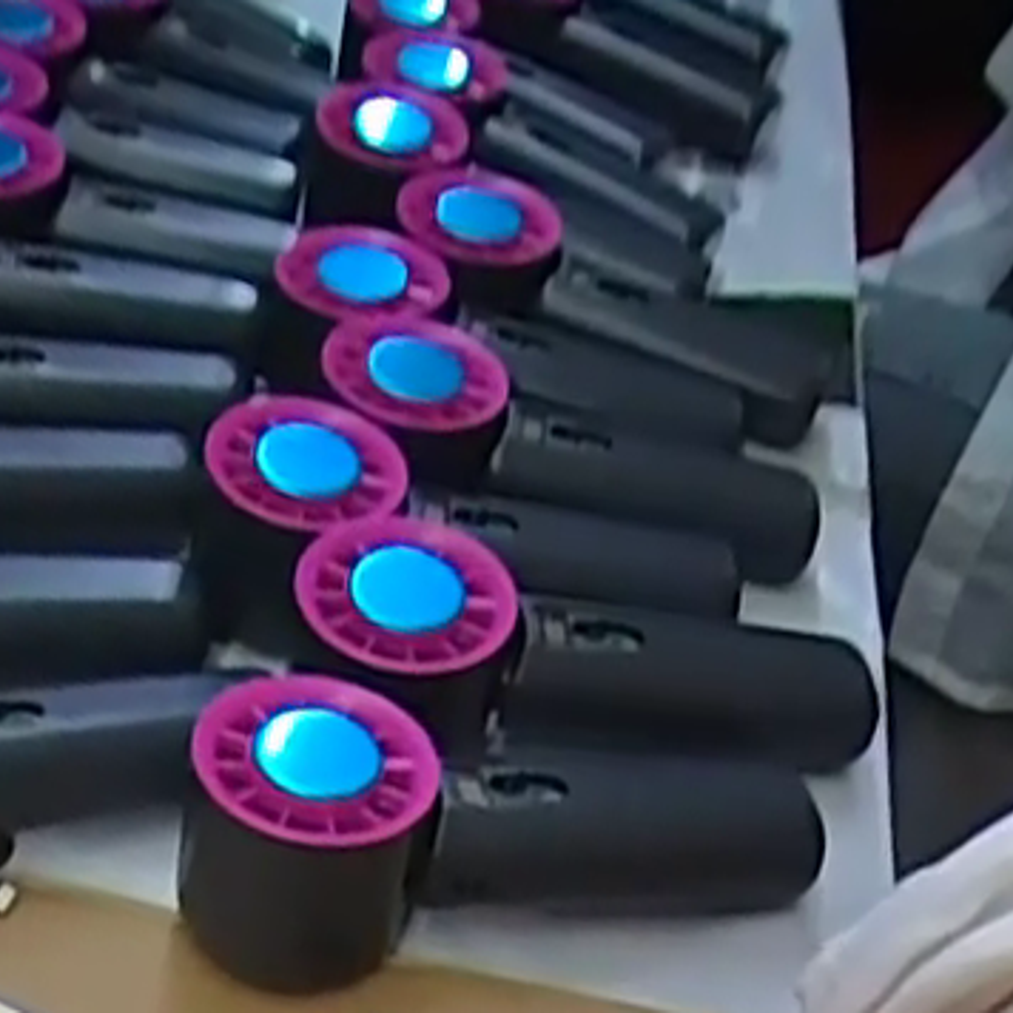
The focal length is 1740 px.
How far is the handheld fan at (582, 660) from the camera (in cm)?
47.2
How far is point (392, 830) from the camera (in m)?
0.401
